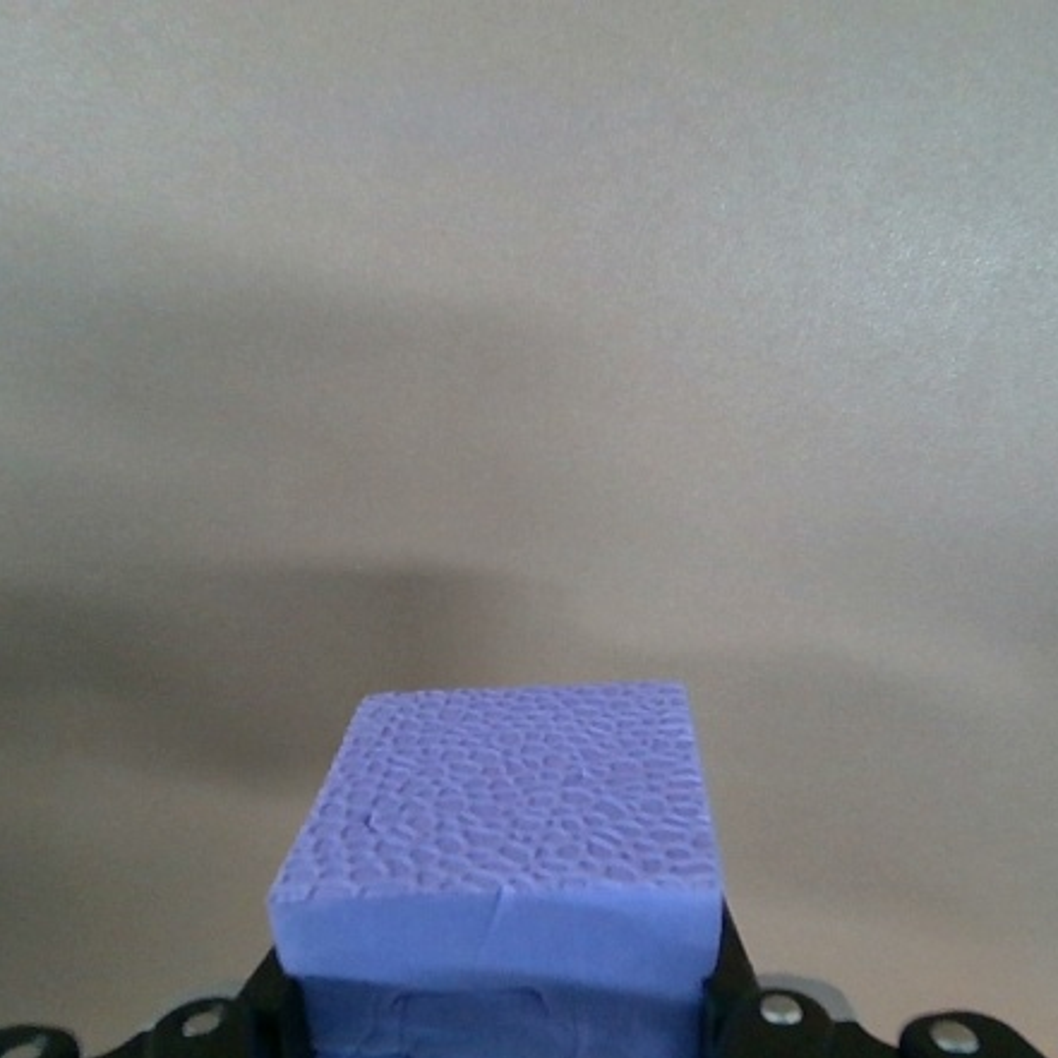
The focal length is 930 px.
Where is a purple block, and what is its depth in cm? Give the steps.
Pixel: (495, 900)
Edge pixels: (272, 917), (720, 917)
Apparent size = 720 - 272 = 448 px
Real size ≈ 5.7 cm
Distance = focal length · real size / apparent size = 930 · 5.7 / 448 = 11.8 cm
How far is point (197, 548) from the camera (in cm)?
25.9
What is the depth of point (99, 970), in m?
0.302
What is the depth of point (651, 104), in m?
0.226
